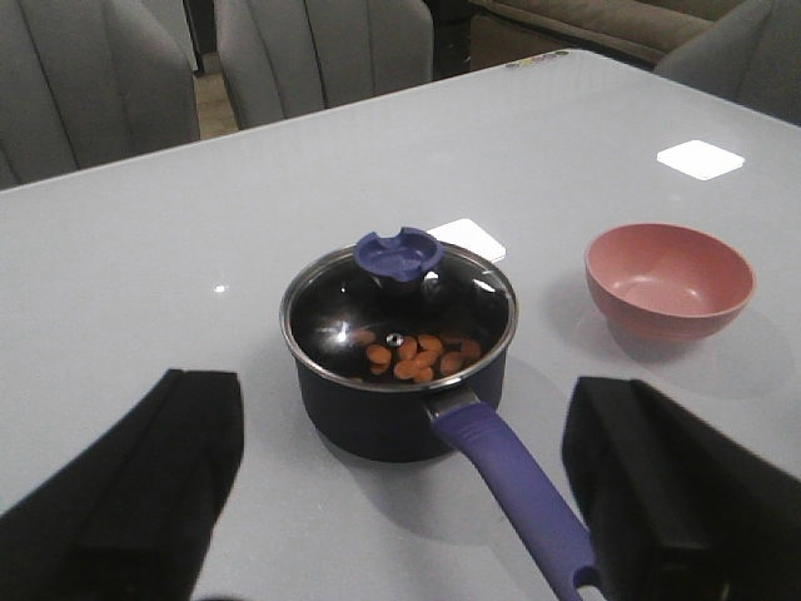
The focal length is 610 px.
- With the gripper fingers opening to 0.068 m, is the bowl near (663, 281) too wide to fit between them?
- yes
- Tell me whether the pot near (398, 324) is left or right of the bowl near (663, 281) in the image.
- left
